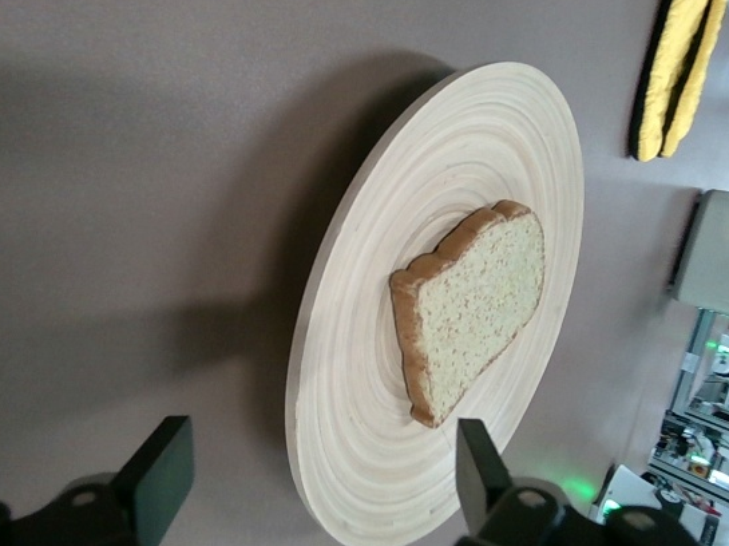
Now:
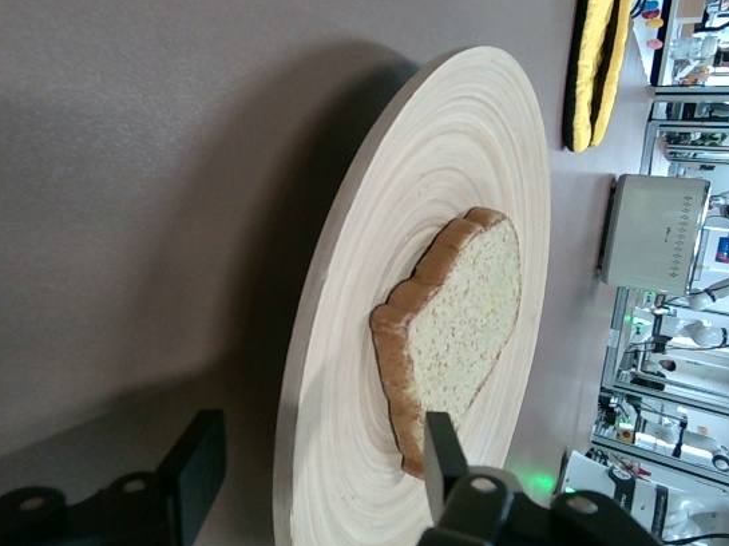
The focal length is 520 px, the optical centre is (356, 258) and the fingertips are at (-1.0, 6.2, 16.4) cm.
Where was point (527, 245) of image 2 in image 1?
[557, 242]
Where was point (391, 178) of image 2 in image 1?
[414, 164]
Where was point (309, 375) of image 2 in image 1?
[322, 304]
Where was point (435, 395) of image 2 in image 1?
[443, 354]
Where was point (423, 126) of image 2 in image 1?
[448, 124]
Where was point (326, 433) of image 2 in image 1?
[339, 361]
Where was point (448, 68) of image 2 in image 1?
[472, 78]
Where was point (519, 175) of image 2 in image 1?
[552, 177]
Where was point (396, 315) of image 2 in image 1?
[411, 278]
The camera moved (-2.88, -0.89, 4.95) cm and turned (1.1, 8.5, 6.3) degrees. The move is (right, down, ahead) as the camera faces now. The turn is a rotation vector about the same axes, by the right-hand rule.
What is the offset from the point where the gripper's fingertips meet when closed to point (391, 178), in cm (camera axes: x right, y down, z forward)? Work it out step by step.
Match in image 1: (414, 164)
Lens distortion: small
With the camera's turn undone = (414, 164) rotated by (-1.1, -8.5, -6.3) degrees = (327, 173)
Parallax in x = 327 - 391 = -64 px
Pixels from centre = 327 - 356 = -29 px
Depth = (focal length * move right - pixels from centre * move ahead) / parallax = (520 * (-2.88) - (-29) * 4.95) / (-64) = (-1497.6 - (-143.55)) / (-64) = -1354.05 / (-64) = 21.2 cm
Right of the camera = (x - centre x) * depth / focal length = (391 - 356) * 21.2 / 520 = 1.4 cm
Down from the camera = (y - centre y) * depth / focal length = (178 - 258) * 21.2 / 520 = -3.3 cm
Offset = (right, down, depth) - fingertips = (1.4, -3.3, 21.2) - (-1.0, 6.2, 16.4) = (2.4, -9.5, 4.8) cm
Is that point where the fingertips would close? no
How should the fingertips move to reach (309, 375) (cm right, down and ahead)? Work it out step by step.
Match in image 1: (322, 304)
Lens distortion: small
With the camera's turn undone = (322, 304) rotated by (-1.1, -8.5, -6.3) degrees = (249, 323)
Parallax in x = 249 - 309 = -60 px
Pixels from centre = 249 - 356 = -107 px
Depth = (focal length * move right - pixels from centre * move ahead) / parallax = (520 * (-2.88) - (-107) * 4.95) / (-60) = (-1497.6 - (-529.65)) / (-60) = -967.95 / (-60) = 16.1 cm
Right of the camera = (x - centre x) * depth / focal length = (309 - 356) * 16.1 / 520 = -1.5 cm
Down from the camera = (y - centre y) * depth / focal length = (375 - 258) * 16.1 / 520 = 3.6 cm
Offset = (right, down, depth) - fingertips = (-1.5, 3.6, 16.1) - (-1.0, 6.2, 16.4) = (-0.5, -2.6, -0.3) cm
Is that point where the fingertips would close? no
